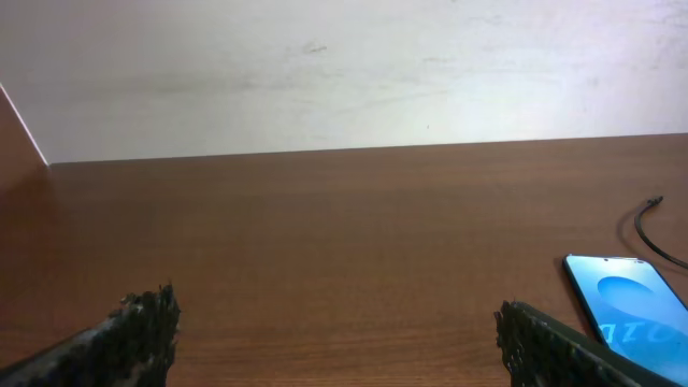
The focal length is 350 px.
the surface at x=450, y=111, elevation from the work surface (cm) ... 5.9
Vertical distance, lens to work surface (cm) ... 25.3
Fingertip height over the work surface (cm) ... 17.5
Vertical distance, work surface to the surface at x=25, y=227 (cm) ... 0.0
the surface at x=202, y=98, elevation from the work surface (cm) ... 10.5
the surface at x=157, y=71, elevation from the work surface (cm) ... 15.2
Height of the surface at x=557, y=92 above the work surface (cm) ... 8.3
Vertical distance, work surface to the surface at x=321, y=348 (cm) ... 0.0
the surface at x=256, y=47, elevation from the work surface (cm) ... 17.9
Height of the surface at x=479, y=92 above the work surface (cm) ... 8.9
